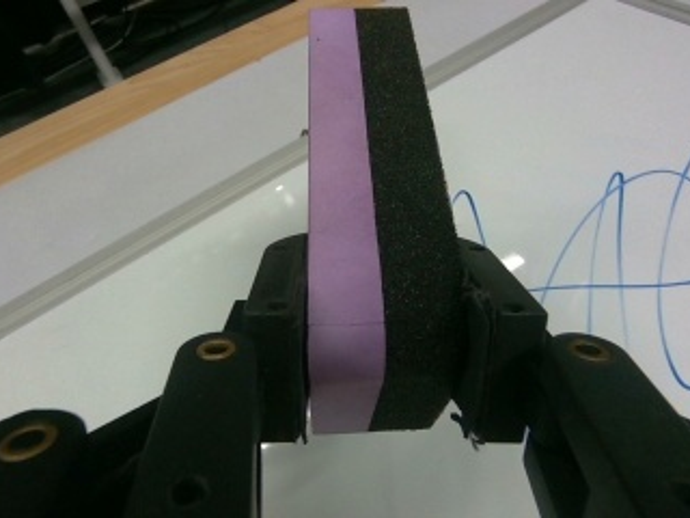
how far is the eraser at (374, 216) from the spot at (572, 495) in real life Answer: Close to 1.9 inches.
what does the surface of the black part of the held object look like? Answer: it looks rough and grainy, with tiny light specks.
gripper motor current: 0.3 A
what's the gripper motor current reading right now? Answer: 0.3 A
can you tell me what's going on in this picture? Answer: a black gripper is holding a purple and black block over a shiny white surface with blue marker lines on it.
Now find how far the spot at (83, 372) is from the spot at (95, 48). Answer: My estimate is 59.9 inches.
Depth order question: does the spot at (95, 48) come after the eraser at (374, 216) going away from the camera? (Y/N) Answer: Y
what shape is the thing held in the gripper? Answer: a long rectangular block
